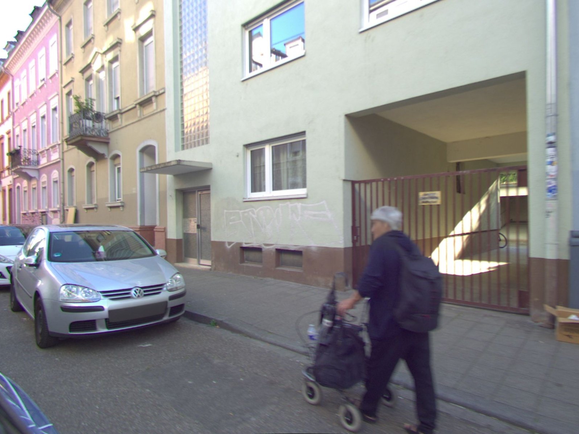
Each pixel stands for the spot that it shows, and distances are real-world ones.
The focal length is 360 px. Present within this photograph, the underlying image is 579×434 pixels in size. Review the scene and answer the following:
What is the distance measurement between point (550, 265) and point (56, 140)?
22.0 meters

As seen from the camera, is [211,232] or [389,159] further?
[211,232]

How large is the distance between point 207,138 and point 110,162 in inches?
242

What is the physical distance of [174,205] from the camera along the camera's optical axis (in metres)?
10.6

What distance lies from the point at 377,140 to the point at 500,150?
4.21 metres

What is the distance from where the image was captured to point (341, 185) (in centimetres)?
652

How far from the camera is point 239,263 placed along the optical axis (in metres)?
8.63

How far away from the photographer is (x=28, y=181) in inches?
878

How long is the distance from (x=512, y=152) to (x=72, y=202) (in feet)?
59.6

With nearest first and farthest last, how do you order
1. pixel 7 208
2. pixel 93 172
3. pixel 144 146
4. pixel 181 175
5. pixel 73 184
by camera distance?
pixel 181 175 → pixel 144 146 → pixel 93 172 → pixel 73 184 → pixel 7 208

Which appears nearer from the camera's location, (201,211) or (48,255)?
(48,255)

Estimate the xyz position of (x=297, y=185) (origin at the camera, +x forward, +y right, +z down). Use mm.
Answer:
(7825, 183, -669)

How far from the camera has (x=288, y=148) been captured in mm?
8004

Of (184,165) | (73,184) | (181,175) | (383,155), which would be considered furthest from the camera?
(73,184)

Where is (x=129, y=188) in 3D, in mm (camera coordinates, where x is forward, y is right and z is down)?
(12710, -5534, -948)

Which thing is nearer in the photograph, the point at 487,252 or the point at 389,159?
the point at 389,159

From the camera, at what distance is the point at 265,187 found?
846cm

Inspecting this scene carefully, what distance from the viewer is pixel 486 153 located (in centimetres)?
945

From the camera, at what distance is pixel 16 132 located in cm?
2509

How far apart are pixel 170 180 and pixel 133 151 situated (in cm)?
270

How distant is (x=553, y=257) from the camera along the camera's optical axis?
4.31 meters

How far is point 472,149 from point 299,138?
5326 mm

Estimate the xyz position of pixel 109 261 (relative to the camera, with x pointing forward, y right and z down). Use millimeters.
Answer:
(4930, -2406, 583)
